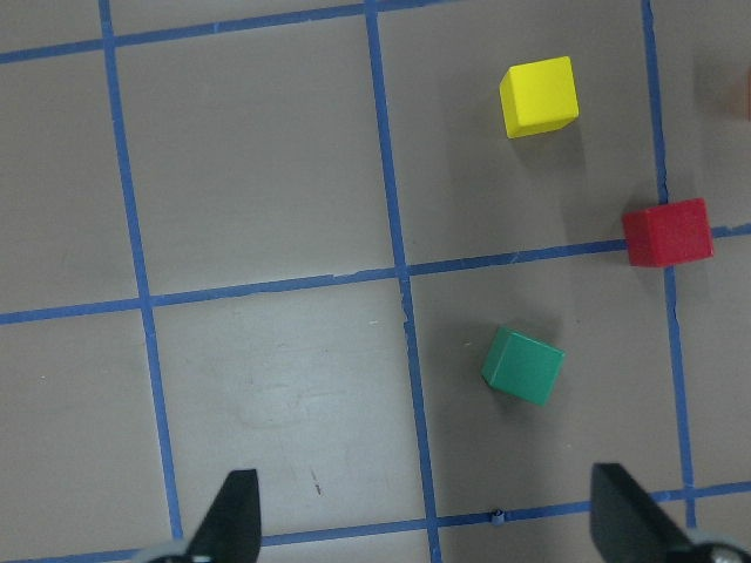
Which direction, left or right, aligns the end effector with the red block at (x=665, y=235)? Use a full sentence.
In this image, the red block at (x=665, y=235) sits on the gripper's right.
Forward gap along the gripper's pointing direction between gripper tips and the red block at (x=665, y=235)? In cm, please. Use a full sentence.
In the gripper's forward direction, the gap from the tips to the red block at (x=665, y=235) measures 29.5 centimeters.
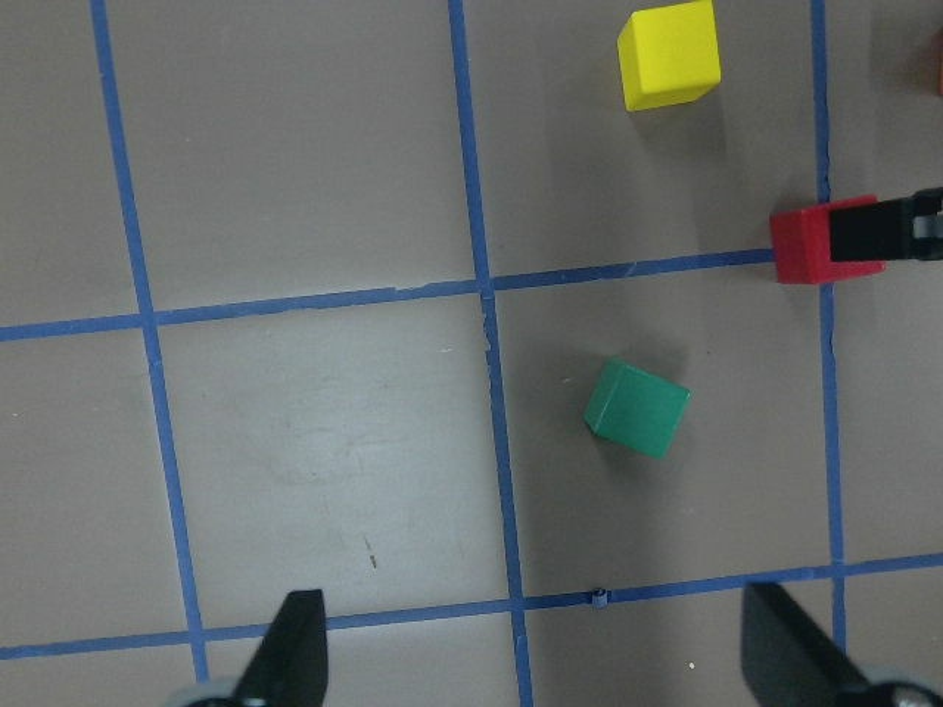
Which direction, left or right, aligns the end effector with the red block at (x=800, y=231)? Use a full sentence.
In this image, the red block at (x=800, y=231) sits on the gripper's right.
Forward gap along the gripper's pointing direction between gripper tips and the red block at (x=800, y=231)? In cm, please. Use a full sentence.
In the gripper's forward direction, the gap from the tips to the red block at (x=800, y=231) measures 29.2 centimeters.
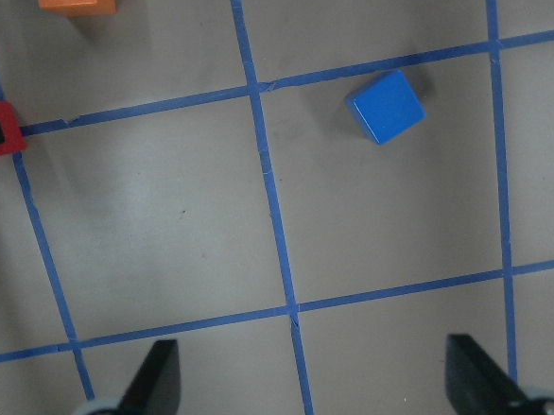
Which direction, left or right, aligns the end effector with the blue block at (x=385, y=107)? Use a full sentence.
In this image, the blue block at (x=385, y=107) sits on the gripper's right.
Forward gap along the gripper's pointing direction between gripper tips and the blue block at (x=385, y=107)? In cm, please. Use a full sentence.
In the gripper's forward direction, the gap from the tips to the blue block at (x=385, y=107) measures 24.1 centimeters.
